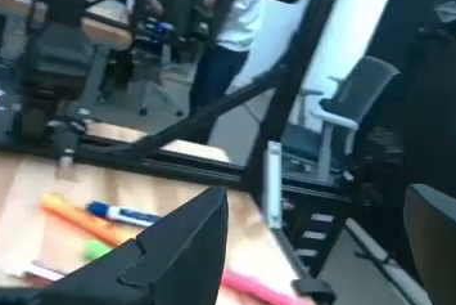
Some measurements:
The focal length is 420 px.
**Sideways distance, fingertips to the pink marker seen at (235, 282)? Roughly is fine. Use a full sentence.**
Seen from the wrist camera, the pink marker seen at (235, 282) is offset from the fingertips by 0.07 metres to the left.

**Would the hand remain short of the pink marker seen at (235, 282) following a 0.2 metres forward move along its axis?**
yes

